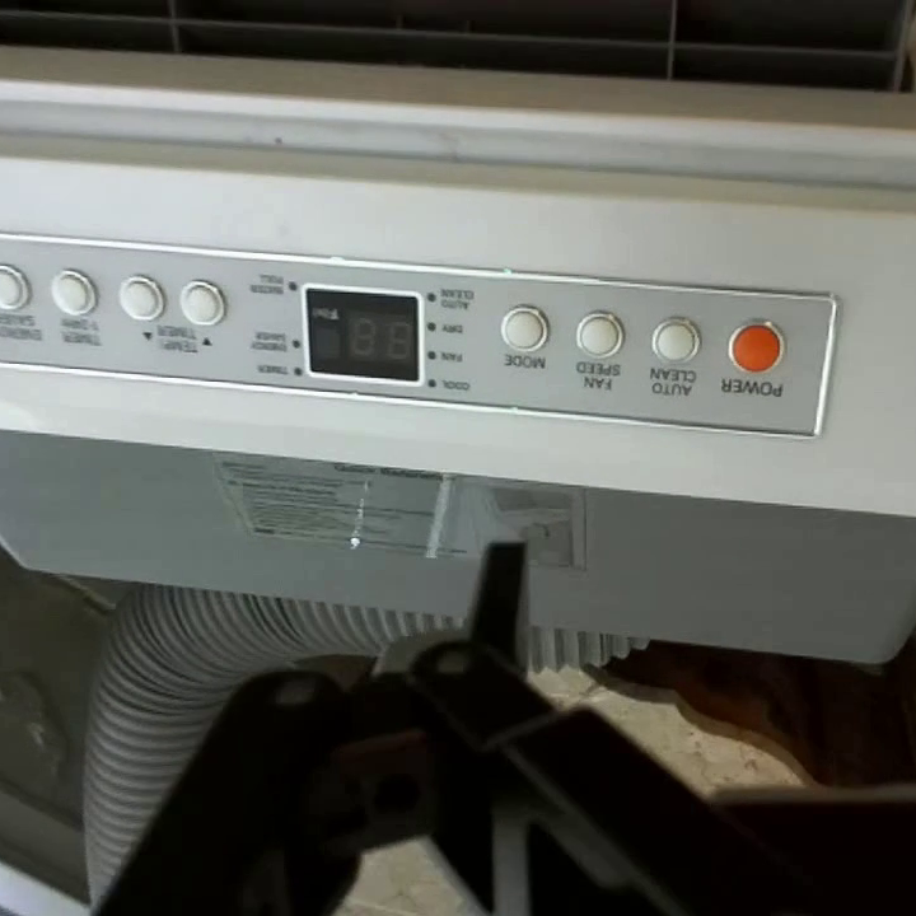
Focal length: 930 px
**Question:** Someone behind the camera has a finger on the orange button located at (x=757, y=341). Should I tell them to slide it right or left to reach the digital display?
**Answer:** left

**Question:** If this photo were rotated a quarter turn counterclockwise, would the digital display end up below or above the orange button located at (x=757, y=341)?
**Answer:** below

